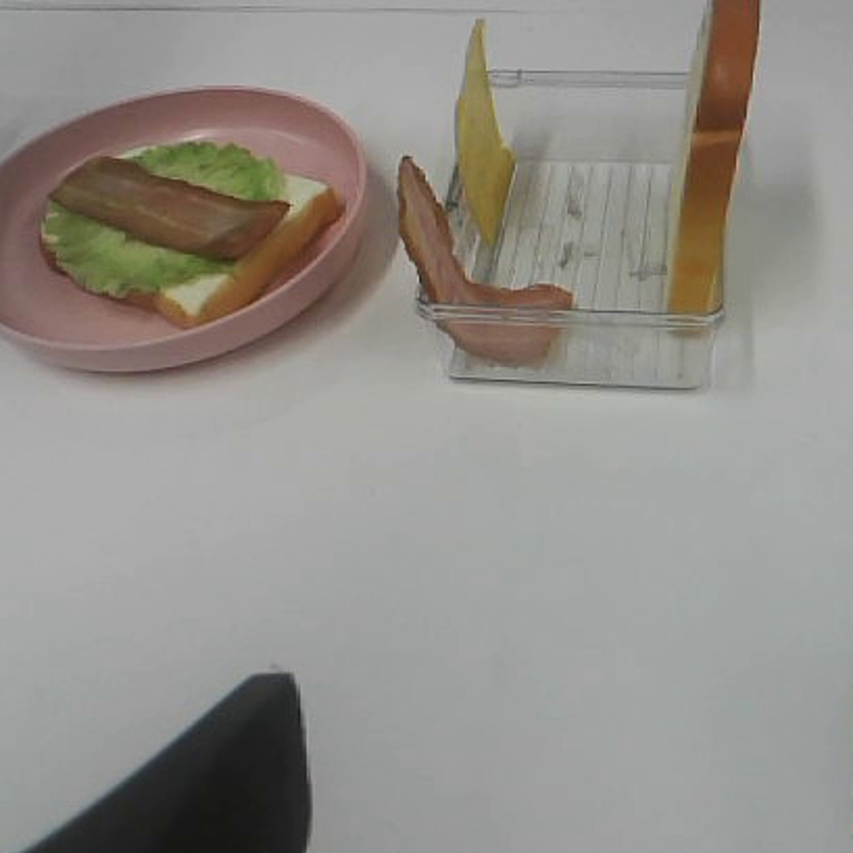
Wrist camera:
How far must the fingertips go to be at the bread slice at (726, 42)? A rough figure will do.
About 36cm.
